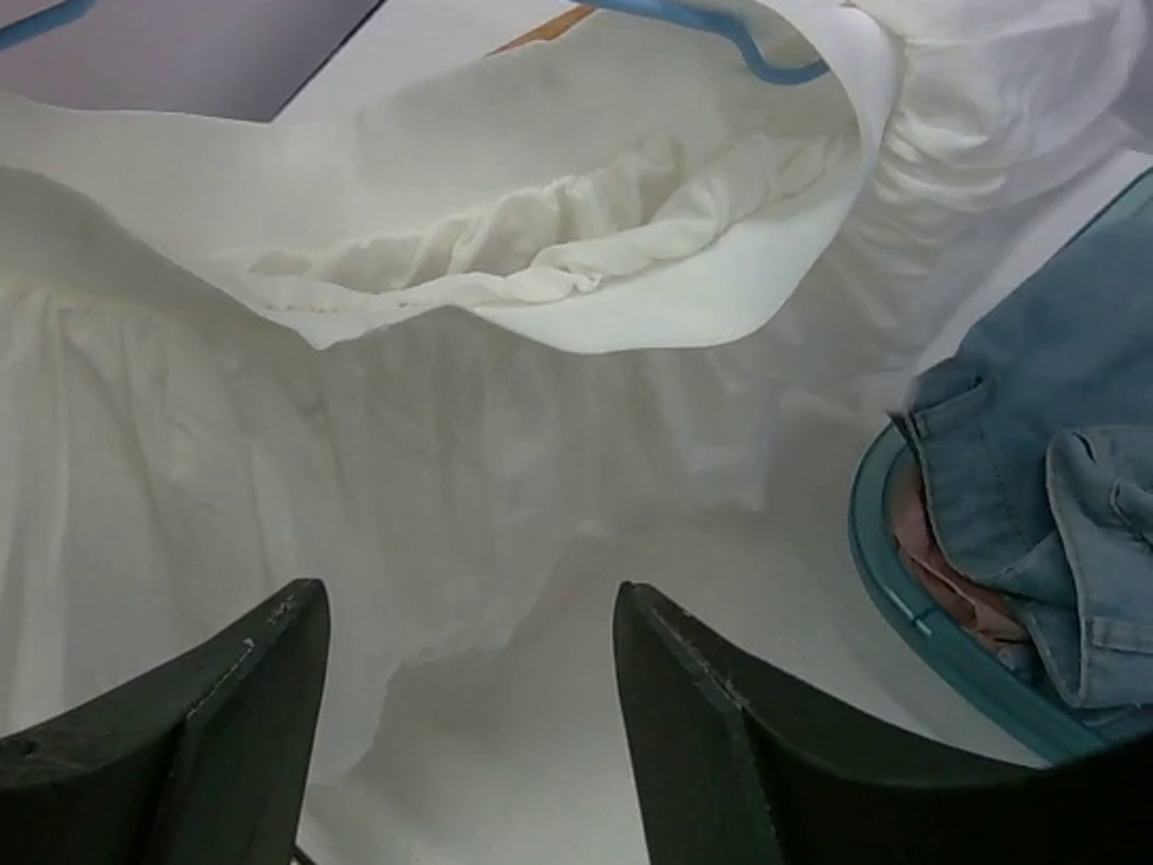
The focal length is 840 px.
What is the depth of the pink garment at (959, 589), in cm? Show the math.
Actual size ~ 8.9 cm
Opposite edges: (895, 493), (1000, 649)
Apparent size = sqrt((1000 - 895)**2 + (649 - 493)**2) = 188 px
Distance = focal length * actual size / apparent size = 840 * 8.9 / 188 = 39.8 cm
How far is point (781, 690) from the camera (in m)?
0.09
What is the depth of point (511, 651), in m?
0.52
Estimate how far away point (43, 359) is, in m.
0.18
